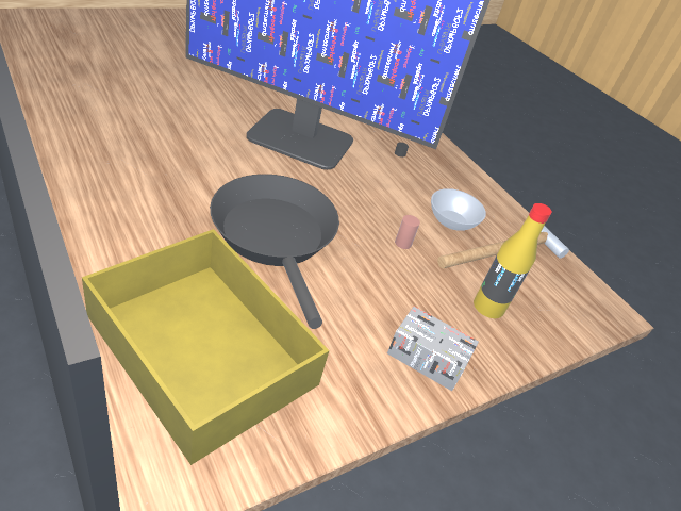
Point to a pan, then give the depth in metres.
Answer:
(277, 226), 1.113 metres

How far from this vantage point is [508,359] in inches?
38.80

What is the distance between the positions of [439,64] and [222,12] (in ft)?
1.563

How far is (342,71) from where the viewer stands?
4.010ft

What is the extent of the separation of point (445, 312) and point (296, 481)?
42.0 cm

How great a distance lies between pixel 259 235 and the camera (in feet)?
3.553

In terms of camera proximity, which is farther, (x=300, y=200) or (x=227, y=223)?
(x=300, y=200)

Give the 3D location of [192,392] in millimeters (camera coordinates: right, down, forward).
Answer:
(-209, 192, 817)

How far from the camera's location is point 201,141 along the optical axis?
1.278m

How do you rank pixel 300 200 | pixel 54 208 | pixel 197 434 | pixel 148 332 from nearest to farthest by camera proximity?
pixel 197 434
pixel 148 332
pixel 54 208
pixel 300 200

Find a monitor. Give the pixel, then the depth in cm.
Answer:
(341, 64), 121.3 cm

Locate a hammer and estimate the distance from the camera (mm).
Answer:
(495, 247), 1166 mm

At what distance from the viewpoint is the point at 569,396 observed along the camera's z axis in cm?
196.2

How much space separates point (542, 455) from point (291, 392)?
1.246 m

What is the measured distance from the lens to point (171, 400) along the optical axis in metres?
0.712

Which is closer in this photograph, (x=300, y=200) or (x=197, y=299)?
(x=197, y=299)

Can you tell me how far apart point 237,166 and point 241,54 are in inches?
10.12

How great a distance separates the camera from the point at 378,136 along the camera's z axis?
1443mm

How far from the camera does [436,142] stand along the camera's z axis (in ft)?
4.080

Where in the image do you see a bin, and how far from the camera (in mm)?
(203, 340), 887 mm

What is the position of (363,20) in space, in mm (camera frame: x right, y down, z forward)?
(45, -462, 1143)
